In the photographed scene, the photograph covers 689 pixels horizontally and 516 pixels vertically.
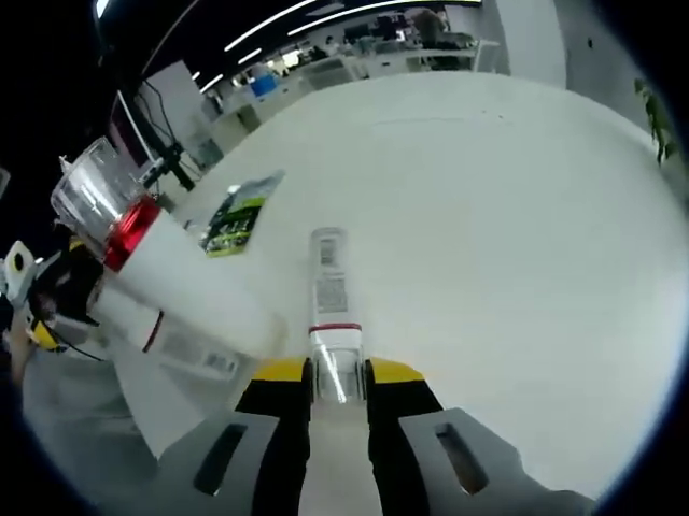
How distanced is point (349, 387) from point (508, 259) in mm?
137

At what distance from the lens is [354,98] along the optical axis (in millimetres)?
520

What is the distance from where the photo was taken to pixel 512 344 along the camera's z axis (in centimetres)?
10.1

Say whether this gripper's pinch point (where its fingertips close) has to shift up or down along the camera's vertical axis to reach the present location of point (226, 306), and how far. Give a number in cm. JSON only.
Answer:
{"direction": "up", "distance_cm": 2.9}

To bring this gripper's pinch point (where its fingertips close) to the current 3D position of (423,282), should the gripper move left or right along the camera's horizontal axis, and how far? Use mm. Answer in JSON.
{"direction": "right", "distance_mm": 45}

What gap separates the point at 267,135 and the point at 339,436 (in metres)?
0.65

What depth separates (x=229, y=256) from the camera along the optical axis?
245 mm

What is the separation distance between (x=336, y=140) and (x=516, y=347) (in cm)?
36.8

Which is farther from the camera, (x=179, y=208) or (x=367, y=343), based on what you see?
(x=179, y=208)

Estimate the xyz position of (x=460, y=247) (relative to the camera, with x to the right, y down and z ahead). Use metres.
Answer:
(0.089, -0.009, 0.154)

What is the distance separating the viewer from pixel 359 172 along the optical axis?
257 mm

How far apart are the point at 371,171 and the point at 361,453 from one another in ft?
0.87

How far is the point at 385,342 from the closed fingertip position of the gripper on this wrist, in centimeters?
1.8

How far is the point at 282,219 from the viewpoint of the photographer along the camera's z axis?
0.817 ft

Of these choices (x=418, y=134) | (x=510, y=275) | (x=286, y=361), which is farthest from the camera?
(x=418, y=134)

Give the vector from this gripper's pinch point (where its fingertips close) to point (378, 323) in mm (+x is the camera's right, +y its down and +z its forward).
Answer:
(13, -14, 15)

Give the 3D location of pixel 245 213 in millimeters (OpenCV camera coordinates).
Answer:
(-128, -62, 286)

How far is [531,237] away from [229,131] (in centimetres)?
386.5

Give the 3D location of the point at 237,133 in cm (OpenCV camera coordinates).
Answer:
(-162.4, -198.0, 293.5)

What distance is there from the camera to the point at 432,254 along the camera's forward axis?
16.0 cm

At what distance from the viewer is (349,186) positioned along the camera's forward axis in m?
0.24

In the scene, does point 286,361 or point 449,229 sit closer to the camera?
point 286,361

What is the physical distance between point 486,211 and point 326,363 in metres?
0.17

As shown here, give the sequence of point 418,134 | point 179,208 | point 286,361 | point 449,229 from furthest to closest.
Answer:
point 179,208 > point 418,134 > point 449,229 > point 286,361

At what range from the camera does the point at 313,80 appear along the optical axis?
4.910 ft

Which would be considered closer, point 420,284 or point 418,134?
point 420,284

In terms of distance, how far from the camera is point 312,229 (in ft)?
0.72
